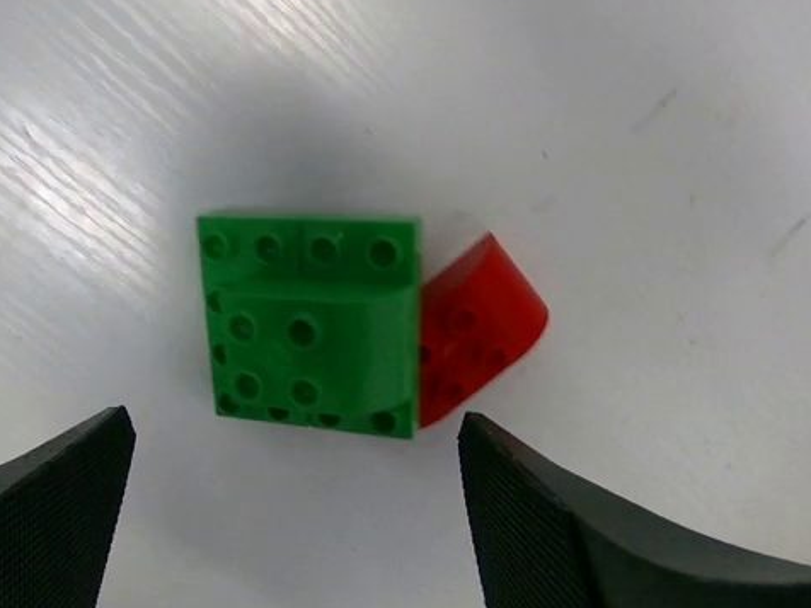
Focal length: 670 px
<question>For an arm entering from the left edge of the camera's view, which of the green lego at [312, 297] or the red lego at [483, 314] is first in line?</question>
<answer>The green lego.</answer>
<question>If someone meant to list the red lego at [483, 314] and the green lego at [312, 297] from right to left but mistakenly went left to right, which would they name first, the green lego at [312, 297] or the red lego at [483, 314]?</question>
<answer>The green lego.</answer>
